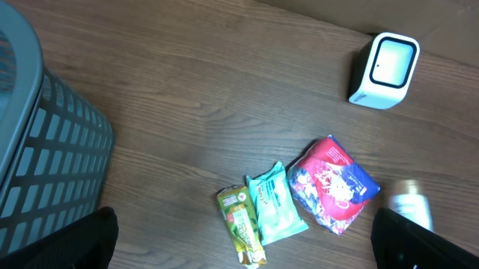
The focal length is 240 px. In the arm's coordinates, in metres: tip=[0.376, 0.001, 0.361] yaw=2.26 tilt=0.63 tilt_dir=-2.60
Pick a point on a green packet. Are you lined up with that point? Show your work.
Green packet: at (281, 223)
Going straight down, the gripper lands at: (218, 186)
Offset right in the image ≈ 0.113 m
Offset up in the image ≈ -0.064 m
Image right, in the arm's axes = (cos(yaw), sin(yaw)) = (cos(2.26), sin(2.26)) = (-0.636, 0.772)
Image up, in the arm's axes = (-sin(yaw), cos(yaw)) = (-0.772, -0.636)
Move = offset right × image right + offset up × image up = 0.113 × (-0.636, 0.772) + (-0.064) × (-0.772, -0.636) = (-0.022, 0.128) m
Target = tip + move = (0.376, 0.001) + (-0.022, 0.128) = (0.354, 0.129) m
Distance to move = √((-0.022)² + 0.128²) = 0.130 m
Lined up (within 0.02 m)? 0.130 ≥ 0.02, so no
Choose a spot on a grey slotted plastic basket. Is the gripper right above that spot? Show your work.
Grey slotted plastic basket: at (57, 140)
Going straight down, the gripper lands at: (218, 186)
Offset right in the image ≈ -0.175 m
Offset up in the image ≈ 0.051 m
Image right, in the arm's axes = (cos(yaw), sin(yaw)) = (cos(2.26), sin(2.26)) = (-0.636, 0.772)
Image up, in the arm's axes = (-sin(yaw), cos(yaw)) = (-0.772, -0.636)
Move = offset right × image right + offset up × image up = -0.175 × (-0.636, 0.772) + 0.051 × (-0.772, -0.636) = (0.072, -0.168) m
Target = tip + move = (0.376, 0.001) + (0.072, -0.168) = (0.448, -0.167) m
Distance to move = √(0.072² + (-0.168)²) = 0.183 m
Lined up (within 0.02 m)? 0.183 ≥ 0.02, so no
